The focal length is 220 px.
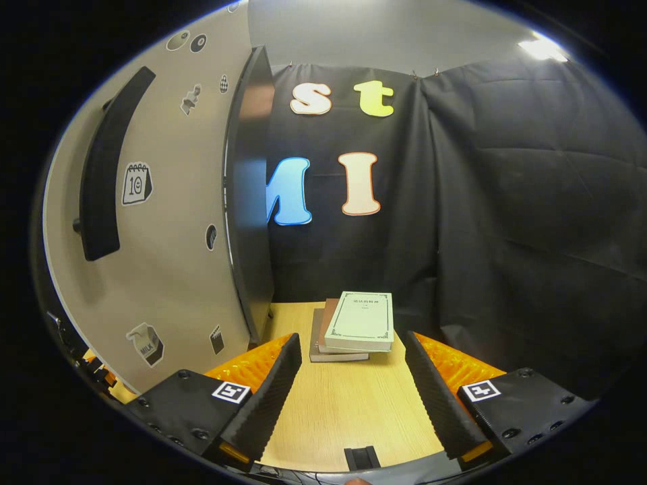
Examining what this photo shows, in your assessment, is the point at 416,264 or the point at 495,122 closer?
the point at 495,122

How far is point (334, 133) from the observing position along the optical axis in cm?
79.9

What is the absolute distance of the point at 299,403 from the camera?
34.0 cm

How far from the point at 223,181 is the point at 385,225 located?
2.197 ft

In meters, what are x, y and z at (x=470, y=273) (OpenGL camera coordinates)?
(0.500, -0.119, -0.609)

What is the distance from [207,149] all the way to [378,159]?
71.9cm

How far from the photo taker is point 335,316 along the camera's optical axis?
552 mm

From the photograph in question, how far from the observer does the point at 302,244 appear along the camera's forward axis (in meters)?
0.844

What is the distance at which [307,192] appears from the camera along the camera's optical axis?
82.2cm

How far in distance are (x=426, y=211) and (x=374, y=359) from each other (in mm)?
645

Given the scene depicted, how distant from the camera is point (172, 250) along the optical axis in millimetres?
205

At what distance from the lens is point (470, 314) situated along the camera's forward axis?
0.597 m

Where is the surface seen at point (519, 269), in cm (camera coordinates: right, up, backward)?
(59.6, -9.3, -45.0)

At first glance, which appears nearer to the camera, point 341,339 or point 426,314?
point 341,339

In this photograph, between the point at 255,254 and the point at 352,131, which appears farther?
the point at 352,131

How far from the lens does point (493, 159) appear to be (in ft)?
1.600

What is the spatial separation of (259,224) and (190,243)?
12.68 inches

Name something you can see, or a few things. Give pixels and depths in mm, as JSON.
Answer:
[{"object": "open door", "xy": [169, 222], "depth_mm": 200}]
